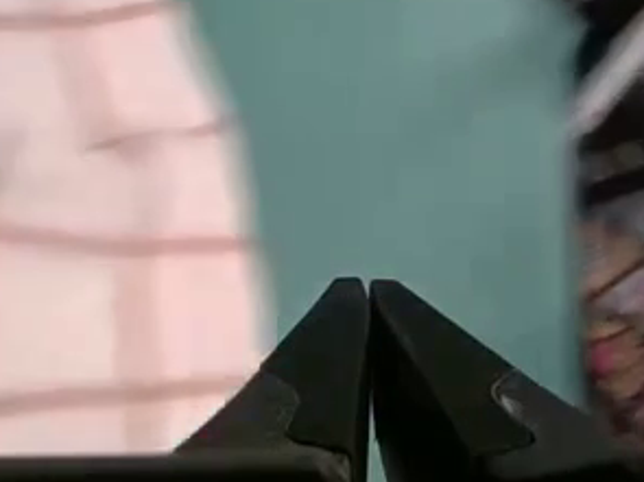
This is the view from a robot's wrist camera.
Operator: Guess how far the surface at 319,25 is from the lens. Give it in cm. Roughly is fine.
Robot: 40 cm.
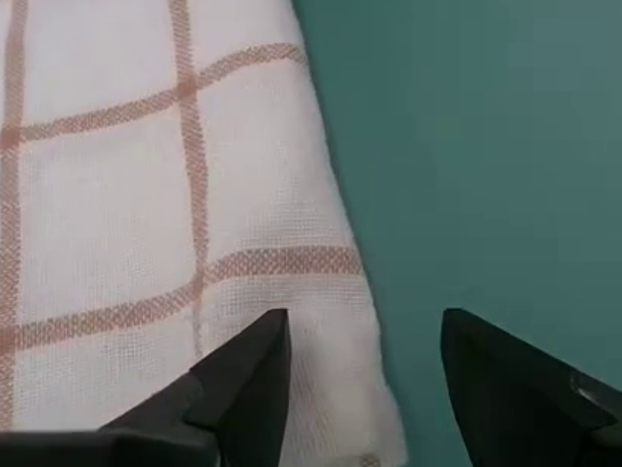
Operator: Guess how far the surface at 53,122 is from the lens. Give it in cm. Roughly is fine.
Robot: 15 cm.
